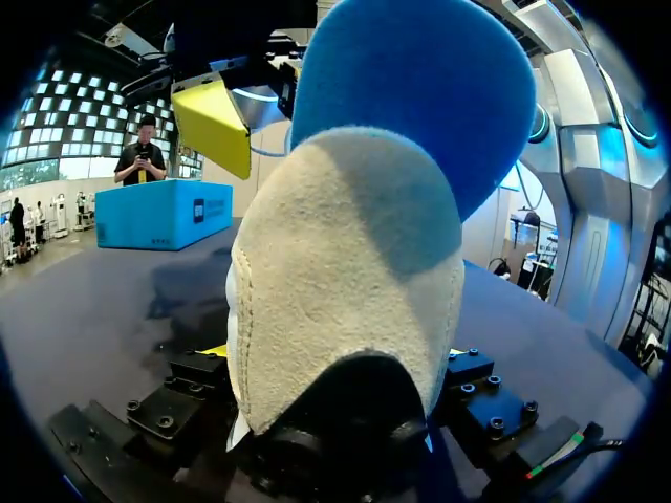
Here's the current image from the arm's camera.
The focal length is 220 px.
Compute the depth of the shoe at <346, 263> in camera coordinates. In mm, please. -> about 47 millimeters
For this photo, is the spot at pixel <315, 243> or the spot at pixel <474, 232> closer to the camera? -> the spot at pixel <315, 243>
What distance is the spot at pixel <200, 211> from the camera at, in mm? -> about 447 millimeters
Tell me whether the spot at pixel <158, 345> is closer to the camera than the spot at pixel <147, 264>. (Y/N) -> Y
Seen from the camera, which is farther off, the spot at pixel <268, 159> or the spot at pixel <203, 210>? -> the spot at pixel <268, 159>
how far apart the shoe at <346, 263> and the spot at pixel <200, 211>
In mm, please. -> about 521 millimeters
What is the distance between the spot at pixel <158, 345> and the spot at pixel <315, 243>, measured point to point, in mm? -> about 165 millimeters
